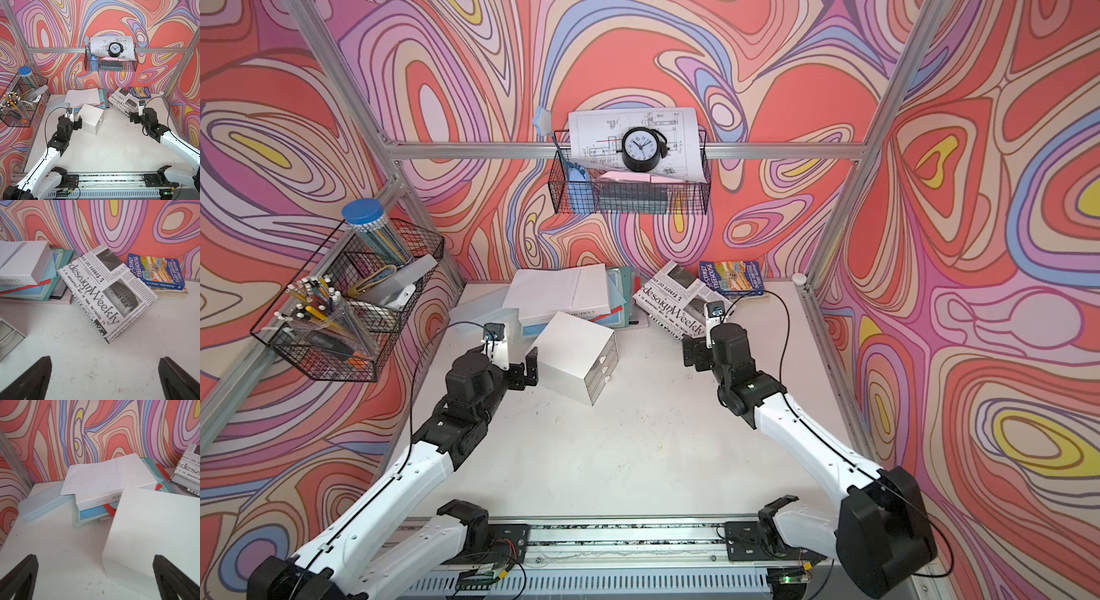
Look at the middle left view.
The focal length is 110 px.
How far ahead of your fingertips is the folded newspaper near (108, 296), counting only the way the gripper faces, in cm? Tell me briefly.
About 23.0 cm.
